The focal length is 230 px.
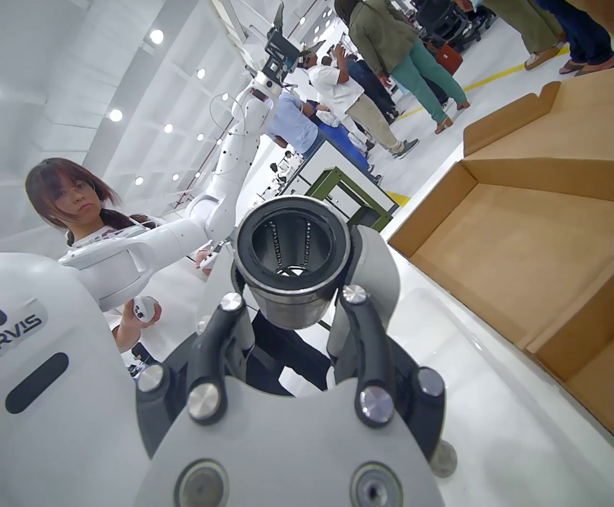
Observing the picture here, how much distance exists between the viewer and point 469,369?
26.8 cm

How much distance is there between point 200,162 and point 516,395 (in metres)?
6.603

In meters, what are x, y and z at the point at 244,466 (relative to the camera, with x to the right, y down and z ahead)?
(-0.011, 0.048, 0.046)

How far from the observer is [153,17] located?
2.468m

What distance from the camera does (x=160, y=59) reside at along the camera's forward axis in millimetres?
3035

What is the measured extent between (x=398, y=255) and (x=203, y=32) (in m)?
4.812

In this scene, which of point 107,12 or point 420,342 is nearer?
point 420,342

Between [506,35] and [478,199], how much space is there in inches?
138.19

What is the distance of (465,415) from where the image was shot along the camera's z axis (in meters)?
0.242

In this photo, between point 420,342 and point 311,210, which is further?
point 420,342

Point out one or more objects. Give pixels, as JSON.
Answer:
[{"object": "metal cylinder", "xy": [282, 302]}]

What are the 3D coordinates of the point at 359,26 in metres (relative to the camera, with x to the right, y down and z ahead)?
(0.521, -1.823, 1.802)

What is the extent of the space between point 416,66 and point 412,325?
8.397ft

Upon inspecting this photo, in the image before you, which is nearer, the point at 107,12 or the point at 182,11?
the point at 107,12

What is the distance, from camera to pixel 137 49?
8.559 feet

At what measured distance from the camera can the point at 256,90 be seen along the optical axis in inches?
21.75

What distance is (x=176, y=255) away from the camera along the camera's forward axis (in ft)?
1.759

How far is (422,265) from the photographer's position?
0.444m
